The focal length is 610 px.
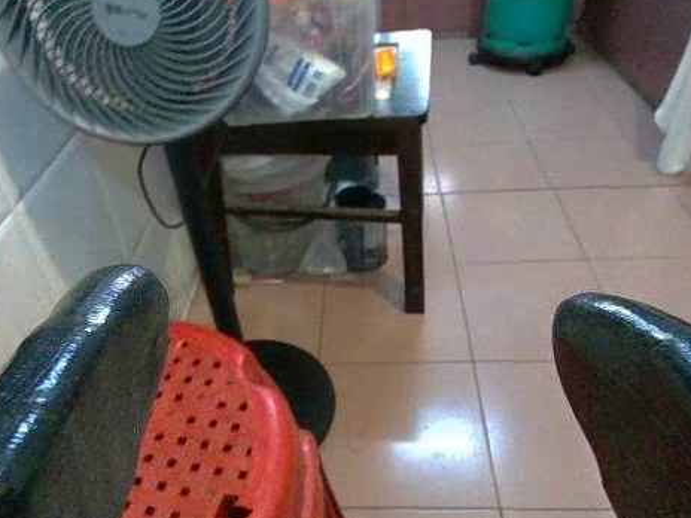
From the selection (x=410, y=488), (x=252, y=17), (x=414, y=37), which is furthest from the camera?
(x=414, y=37)

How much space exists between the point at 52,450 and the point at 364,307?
1.113 meters

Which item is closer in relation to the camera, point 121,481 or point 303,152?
point 121,481

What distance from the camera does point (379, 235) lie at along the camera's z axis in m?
1.197

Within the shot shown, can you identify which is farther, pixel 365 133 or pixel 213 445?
pixel 365 133

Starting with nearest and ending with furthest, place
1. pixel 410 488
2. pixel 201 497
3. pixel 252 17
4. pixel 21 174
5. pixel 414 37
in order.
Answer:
1. pixel 201 497
2. pixel 252 17
3. pixel 21 174
4. pixel 410 488
5. pixel 414 37

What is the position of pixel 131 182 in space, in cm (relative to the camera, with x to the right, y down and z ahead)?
(-32.9, -11.9, 92.3)

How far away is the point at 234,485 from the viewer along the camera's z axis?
40.8 centimetres

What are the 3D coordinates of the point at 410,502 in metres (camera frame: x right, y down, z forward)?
(0.093, 0.350, 0.870)

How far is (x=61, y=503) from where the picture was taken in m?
0.063

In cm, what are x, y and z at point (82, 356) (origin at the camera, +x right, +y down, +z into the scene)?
(-3.1, 1.1, 7.0)

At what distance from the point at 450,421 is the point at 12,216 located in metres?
0.686

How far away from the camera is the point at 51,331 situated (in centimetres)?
7.4

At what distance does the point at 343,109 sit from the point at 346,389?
18.00 inches

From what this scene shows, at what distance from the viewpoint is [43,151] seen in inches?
27.71

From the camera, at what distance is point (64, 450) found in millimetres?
62

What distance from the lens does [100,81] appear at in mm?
577

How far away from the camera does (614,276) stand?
118.9cm

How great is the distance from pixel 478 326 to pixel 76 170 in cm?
71.8

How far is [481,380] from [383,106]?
1.562 feet

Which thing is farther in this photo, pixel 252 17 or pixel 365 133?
pixel 365 133

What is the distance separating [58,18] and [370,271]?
31.32 inches

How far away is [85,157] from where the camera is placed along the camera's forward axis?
790 millimetres
